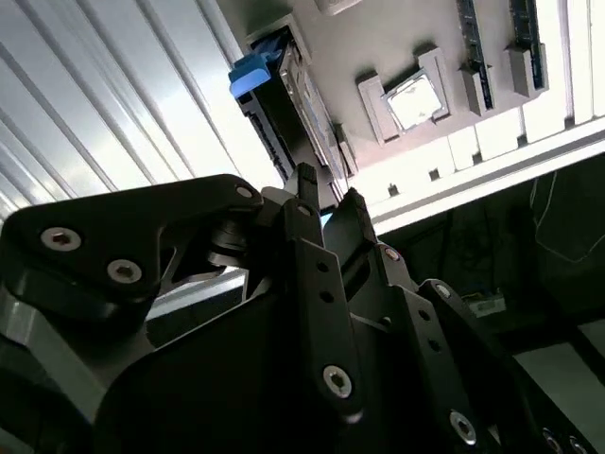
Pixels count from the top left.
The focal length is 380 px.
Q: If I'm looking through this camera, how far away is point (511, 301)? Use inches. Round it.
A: 61 inches
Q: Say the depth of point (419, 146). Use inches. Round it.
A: 13 inches
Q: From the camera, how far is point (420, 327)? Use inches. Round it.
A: 3 inches
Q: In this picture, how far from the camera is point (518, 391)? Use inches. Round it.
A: 4 inches
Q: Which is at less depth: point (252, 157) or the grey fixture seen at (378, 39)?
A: The grey fixture seen at (378, 39)
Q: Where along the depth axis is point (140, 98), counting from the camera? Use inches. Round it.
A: 12 inches
